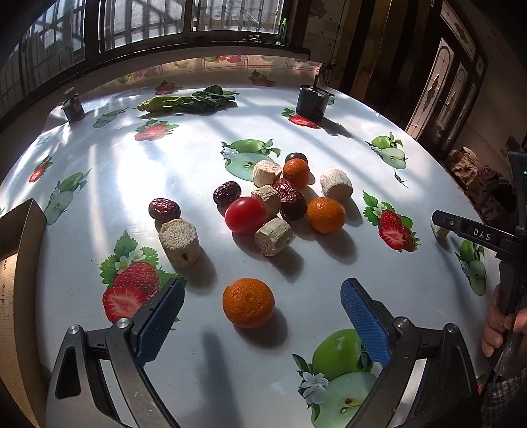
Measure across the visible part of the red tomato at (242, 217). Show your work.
Real size: about 3.4 cm
Edges: (230, 229), (261, 201)
Apparent size = sqrt((261 - 230)^2 + (229 - 201)^2) = 42 px
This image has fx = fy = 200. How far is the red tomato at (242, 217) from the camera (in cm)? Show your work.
Distance = focal length * real size / apparent size = 200 * 3.4 / 42 = 16.2 cm
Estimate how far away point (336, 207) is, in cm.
16.7
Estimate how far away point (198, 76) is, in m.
0.437
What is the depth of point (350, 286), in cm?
9.8
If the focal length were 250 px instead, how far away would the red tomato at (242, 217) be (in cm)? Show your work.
Distance = focal length * real size / apparent size = 250 * 3.4 / 42 = 20.2 cm
